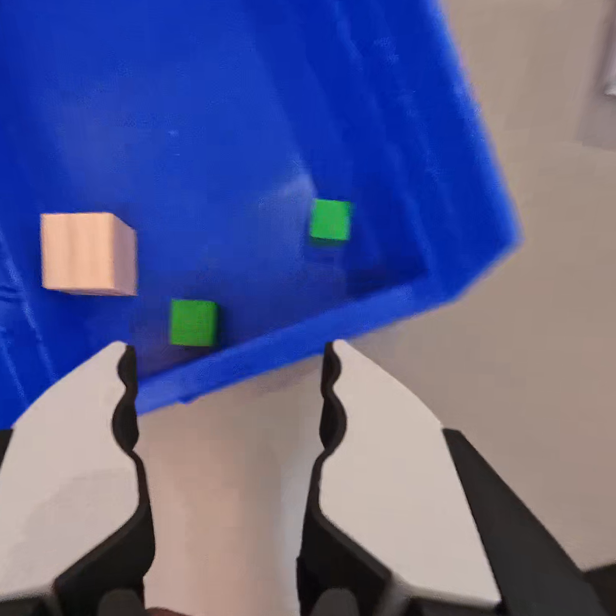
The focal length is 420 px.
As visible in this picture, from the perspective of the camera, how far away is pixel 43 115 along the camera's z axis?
0.832 feet

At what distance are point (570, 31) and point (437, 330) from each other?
6.81 inches

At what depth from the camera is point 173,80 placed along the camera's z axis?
0.861ft

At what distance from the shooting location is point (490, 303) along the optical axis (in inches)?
10.50

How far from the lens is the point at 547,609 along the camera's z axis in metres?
0.06

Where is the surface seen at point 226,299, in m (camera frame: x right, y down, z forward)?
(-0.052, -0.004, 0.253)

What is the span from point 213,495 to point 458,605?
21.7 centimetres

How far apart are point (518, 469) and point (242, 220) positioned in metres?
0.22

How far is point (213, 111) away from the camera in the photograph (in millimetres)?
263

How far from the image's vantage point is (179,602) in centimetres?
23.5

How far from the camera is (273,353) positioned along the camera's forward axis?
0.20 metres

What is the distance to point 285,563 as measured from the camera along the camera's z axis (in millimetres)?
243

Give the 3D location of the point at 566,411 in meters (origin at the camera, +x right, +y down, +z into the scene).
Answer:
(0.145, 0.063, 0.264)

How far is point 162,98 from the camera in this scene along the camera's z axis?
0.856ft

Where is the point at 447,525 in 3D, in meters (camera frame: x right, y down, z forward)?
(0.023, 0.037, 0.069)
